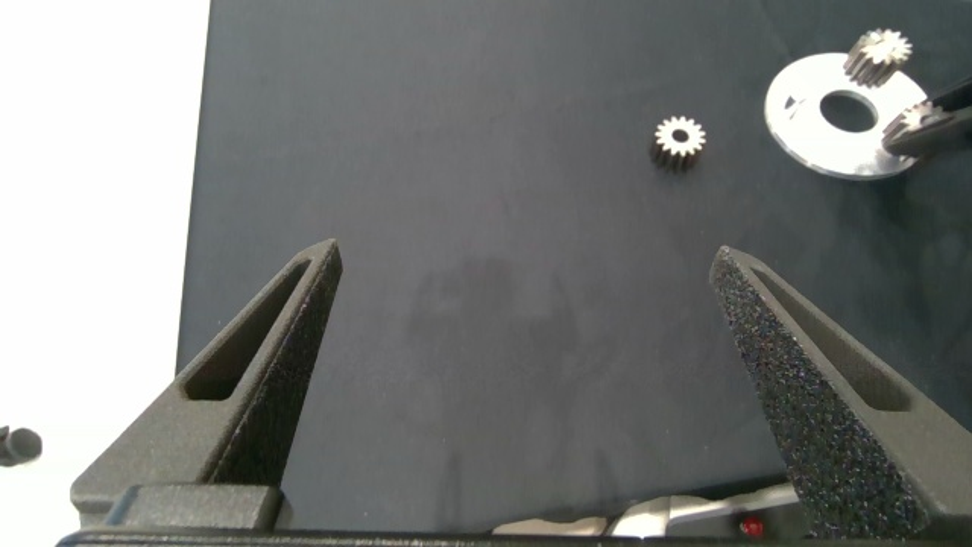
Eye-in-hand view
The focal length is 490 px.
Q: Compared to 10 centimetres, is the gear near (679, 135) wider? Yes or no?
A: no
